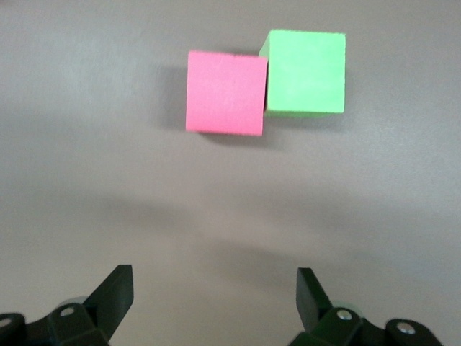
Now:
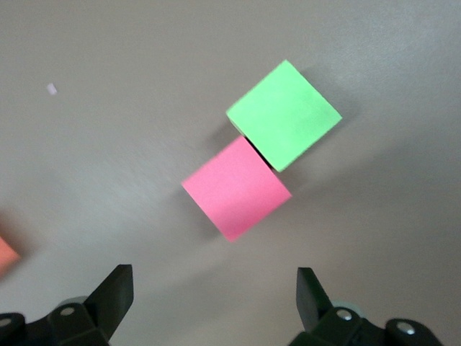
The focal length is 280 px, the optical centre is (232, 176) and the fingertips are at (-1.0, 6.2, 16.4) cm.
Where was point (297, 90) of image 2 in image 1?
[332, 62]
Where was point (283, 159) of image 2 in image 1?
[279, 104]
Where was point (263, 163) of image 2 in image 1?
[263, 93]
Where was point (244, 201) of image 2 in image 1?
[224, 108]
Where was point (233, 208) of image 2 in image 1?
[212, 106]
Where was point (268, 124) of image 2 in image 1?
[291, 68]
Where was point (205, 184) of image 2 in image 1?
[208, 67]
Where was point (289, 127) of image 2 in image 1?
[304, 85]
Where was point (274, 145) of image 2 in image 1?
[282, 87]
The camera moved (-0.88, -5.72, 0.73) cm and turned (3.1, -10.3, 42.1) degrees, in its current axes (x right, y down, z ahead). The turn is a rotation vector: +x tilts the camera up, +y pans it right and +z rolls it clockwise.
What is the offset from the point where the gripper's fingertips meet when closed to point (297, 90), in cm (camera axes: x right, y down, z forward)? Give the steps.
Same point in image 1: (332, 62)
Lens distortion: small
Corrected for the turn = (332, 62) rotated by (-3.1, 10.3, -42.1) degrees = (281, 17)
Parallax in y = 17 - 90 = -73 px
Pixels from centre = 17 - 176 = -159 px
Depth = (focal length × move down - pixels from centre × move ahead) / parallax = (280 × (-5.72) - (-159) × 0.73) / (-73) = (-1601.6 - (-116.07)) / (-73) = -1485.53 / (-73) = 20.3 cm
Right of the camera = (x - centre x) × depth / focal length = (297 - 232) × 20.3 / 280 = 4.7 cm
Down from the camera = (y - centre y) × depth / focal length = (90 - 176) × 20.3 / 280 = -6.2 cm
Offset = (right, down, depth) - fingertips = (4.7, -6.2, 20.3) - (-1.0, 6.2, 16.4) = (5.7, -12.4, 3.9) cm
Is that point where the fingertips would close? no
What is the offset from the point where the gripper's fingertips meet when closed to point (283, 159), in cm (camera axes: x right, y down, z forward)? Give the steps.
Same point in image 1: (279, 104)
Lens distortion: small
Corrected for the turn = (279, 104) rotated by (-3.1, 10.3, -42.1) degrees = (270, 86)
Parallax in y = 86 - 159 = -73 px
Pixels from centre = 86 - 176 = -90 px
Depth = (focal length × move down - pixels from centre × move ahead) / parallax = (280 × (-5.72) - (-90) × 0.73) / (-73) = (-1601.6 - (-65.7)) / (-73) = -1535.9 / (-73) = 21.0 cm
Right of the camera = (x - centre x) × depth / focal length = (283 - 232) × 21.0 / 280 = 3.8 cm
Down from the camera = (y - centre y) × depth / focal length = (159 - 176) × 21.0 / 280 = -1.3 cm
Offset = (right, down, depth) - fingertips = (3.8, -1.3, 21.0) - (-1.0, 6.2, 16.4) = (4.8, -7.5, 4.6) cm
Is that point where the fingertips would close? no
